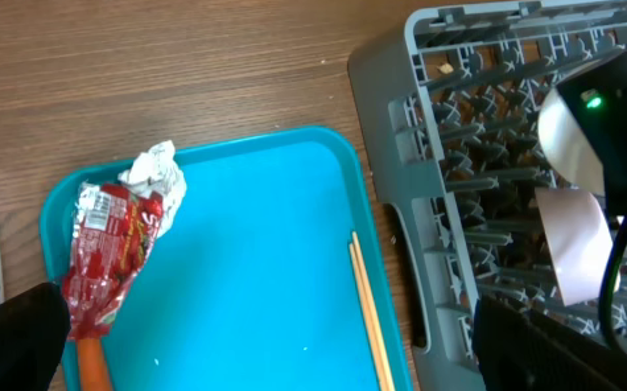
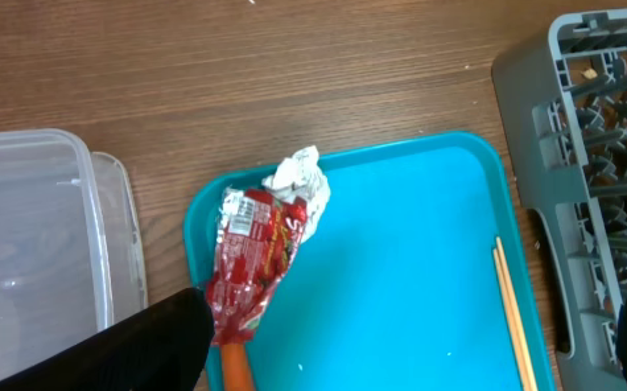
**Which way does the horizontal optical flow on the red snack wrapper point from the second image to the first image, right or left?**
left

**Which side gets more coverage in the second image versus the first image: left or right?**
left

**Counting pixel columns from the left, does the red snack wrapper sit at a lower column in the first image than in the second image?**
yes

